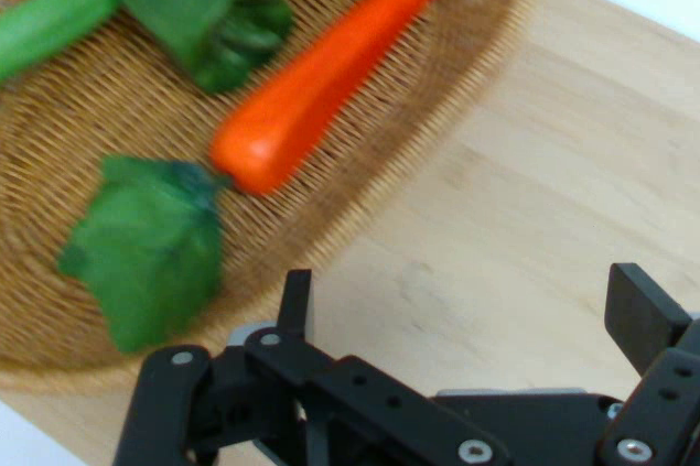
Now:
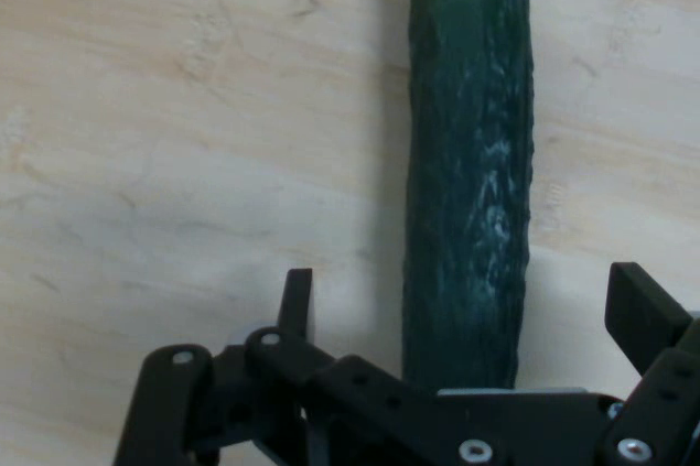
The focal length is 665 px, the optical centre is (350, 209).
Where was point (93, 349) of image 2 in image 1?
out of view
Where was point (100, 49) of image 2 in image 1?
[528, 276]
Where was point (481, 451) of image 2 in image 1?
on the gripper
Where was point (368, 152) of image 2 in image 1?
out of view
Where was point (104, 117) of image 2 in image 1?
[523, 324]
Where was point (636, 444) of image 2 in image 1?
on the gripper
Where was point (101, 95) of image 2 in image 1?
[524, 309]
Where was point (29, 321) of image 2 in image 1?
hidden
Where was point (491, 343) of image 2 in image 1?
out of view
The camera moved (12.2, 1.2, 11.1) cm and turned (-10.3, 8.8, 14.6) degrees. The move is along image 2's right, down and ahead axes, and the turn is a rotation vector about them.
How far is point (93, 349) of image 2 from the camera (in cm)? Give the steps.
Match in image 1: out of view, so can't triangulate
Depth ~ 22.0 cm
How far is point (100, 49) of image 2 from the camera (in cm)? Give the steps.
Match in image 1: (528, 276)
Lens distortion: small
Without the rotation = (528, 276) rotated by (10.3, -8.8, -14.6) degrees = (419, 124)
Shift in x = 419 - 100 = 319 px
Pixels from centre = 419 - 350 = 69 px
Depth = (focal length * move right - pixels from centre * move ahead) / shift = (665 * 12.2 - 69 * 11.1) / 319 = (8113 - 765.9) / 319 = 7347.1 / 319 = 23.0 cm
